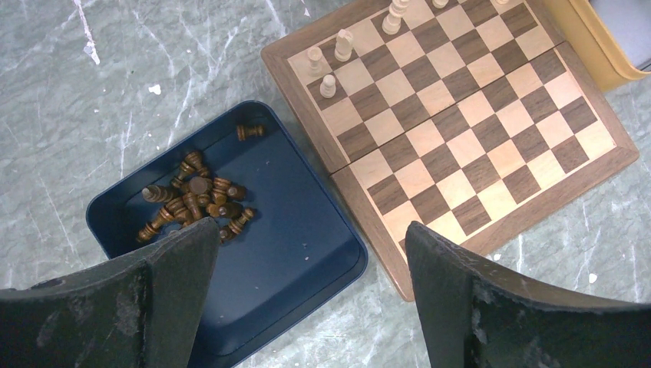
- How far away from the viewer does the spot at (322, 100) sit? Round it.
- Its depth is about 13 in.
- From the camera, how far is the spot at (17, 275)? Round it.
- About 13 in from the camera.
- How much is the distance from the spot at (610, 234) to the spot at (579, 111)? Round it.
- Around 5 in, point to point.
